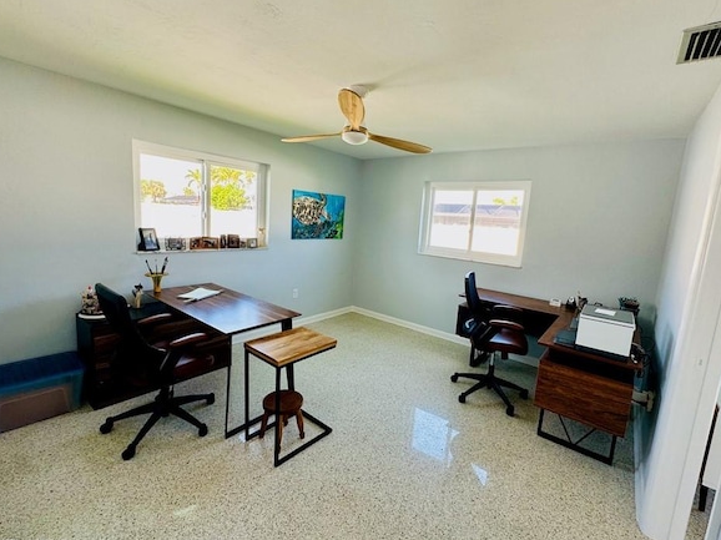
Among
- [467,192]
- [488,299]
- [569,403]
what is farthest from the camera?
[467,192]

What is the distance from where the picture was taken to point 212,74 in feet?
7.06

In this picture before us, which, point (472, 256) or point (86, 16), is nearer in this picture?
point (86, 16)

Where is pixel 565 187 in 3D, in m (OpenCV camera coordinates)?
(2.16, -0.86, 3.26)

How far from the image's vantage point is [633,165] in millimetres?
2883

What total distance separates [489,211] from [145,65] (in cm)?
348

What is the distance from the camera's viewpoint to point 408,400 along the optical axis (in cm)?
277

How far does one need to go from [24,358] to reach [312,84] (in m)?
2.89

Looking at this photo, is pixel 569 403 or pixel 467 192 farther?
pixel 467 192

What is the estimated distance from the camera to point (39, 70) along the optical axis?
2.31 meters

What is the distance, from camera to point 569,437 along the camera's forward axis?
2.35 metres

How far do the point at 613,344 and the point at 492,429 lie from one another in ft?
3.44

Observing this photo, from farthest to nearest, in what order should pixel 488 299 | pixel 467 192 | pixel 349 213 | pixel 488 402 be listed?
pixel 349 213 → pixel 467 192 → pixel 488 299 → pixel 488 402

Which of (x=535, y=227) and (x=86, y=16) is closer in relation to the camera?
(x=86, y=16)

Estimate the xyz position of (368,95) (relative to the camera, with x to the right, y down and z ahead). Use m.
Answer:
(0.07, -1.27, 2.30)

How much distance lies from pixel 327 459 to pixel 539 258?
292 cm

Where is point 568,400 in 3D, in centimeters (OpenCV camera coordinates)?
(143, 89, 215)

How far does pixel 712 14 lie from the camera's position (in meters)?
1.18

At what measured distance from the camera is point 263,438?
2.26 metres

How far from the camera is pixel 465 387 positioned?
9.97 feet

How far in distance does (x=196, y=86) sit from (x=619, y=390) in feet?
11.7

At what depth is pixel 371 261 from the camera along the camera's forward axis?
497cm

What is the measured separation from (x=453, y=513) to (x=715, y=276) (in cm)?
170
